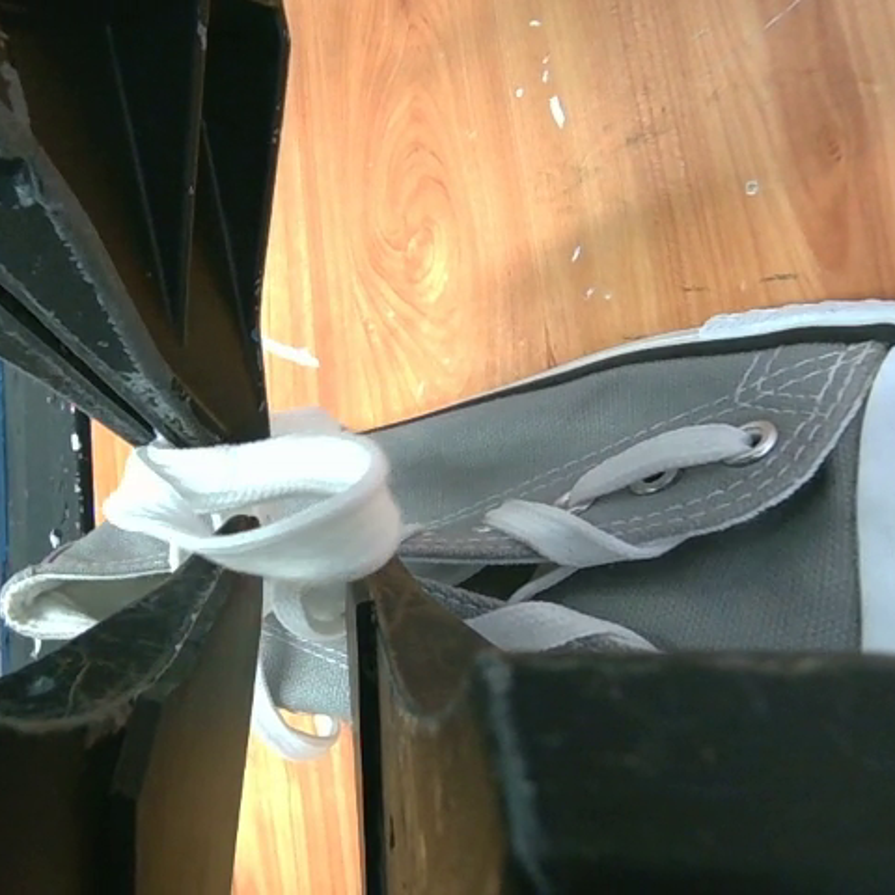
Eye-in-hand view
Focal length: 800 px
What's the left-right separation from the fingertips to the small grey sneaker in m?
0.079 m to the right
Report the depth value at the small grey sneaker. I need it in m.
Approximately 0.121 m
